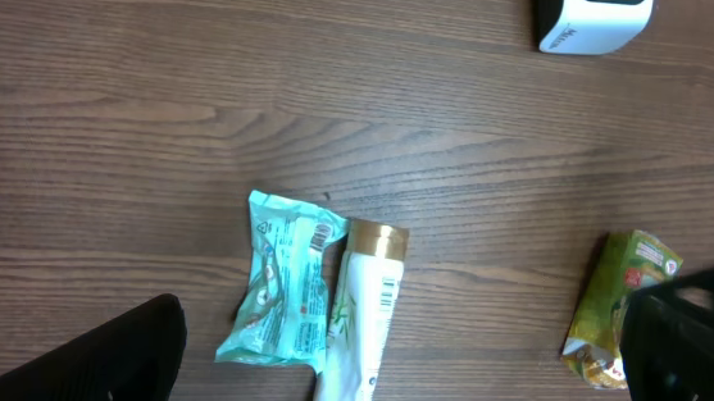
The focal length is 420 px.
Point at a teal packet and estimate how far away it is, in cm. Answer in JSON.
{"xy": [276, 337], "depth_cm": 30.4}
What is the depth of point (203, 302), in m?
0.327
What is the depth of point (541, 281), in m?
0.385
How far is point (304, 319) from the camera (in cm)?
30.8
